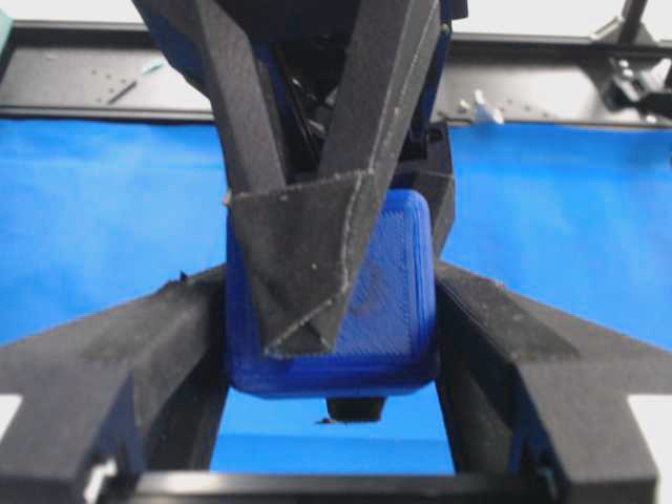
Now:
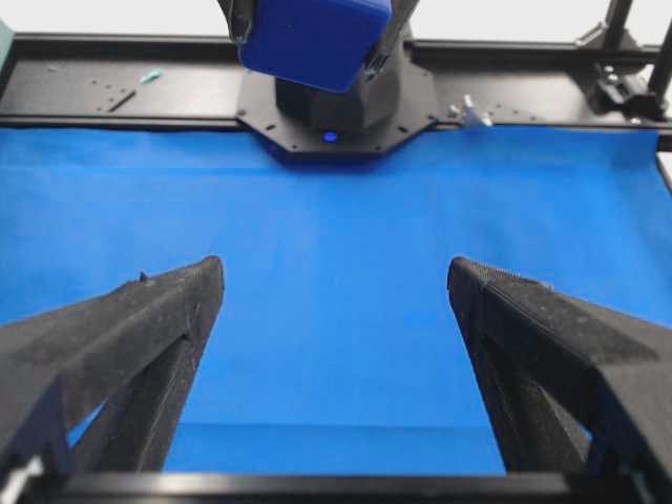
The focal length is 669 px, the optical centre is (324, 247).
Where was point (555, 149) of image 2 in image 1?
[568, 149]
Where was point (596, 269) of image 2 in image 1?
[609, 275]
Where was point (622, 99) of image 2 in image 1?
[637, 96]
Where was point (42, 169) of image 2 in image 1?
[39, 163]
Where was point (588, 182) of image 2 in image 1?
[601, 183]
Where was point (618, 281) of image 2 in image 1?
[631, 289]
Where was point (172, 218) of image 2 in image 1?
[172, 217]
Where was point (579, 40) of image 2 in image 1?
[593, 34]
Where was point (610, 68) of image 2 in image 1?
[625, 63]
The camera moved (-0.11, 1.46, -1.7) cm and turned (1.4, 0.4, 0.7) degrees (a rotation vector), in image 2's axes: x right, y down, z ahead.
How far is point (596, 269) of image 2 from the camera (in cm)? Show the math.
Same point in image 1: (609, 275)
Lens distortion: small
Without the rotation = (609, 275) rotated by (-1.4, -0.4, -0.7) degrees = (604, 288)
Disparity in y = 288 - 269 = 19 px
Pixels from centre = 288 - 247 = 41 px
Depth = (focal length × move down - pixels from centre × move ahead) / disparity = (669 × 1.46 - 41 × (-1.7)) / 19 = (976.74 - (-69.7)) / 19 = 1046.44 / 19 = 55.1 cm
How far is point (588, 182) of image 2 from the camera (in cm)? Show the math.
Same point in image 1: (601, 183)
Lens distortion: small
Without the rotation = (601, 183) rotated by (-1.4, -0.4, -0.7) degrees = (594, 196)
Disparity in y = 196 - 182 = 14 px
Pixels from centre = 196 - 247 = -51 px
Depth = (focal length × move down - pixels from centre × move ahead) / disparity = (669 × 1.46 - (-51) × (-1.7)) / 14 = (976.74 - 86.7) / 14 = 890.04 / 14 = 63.6 cm
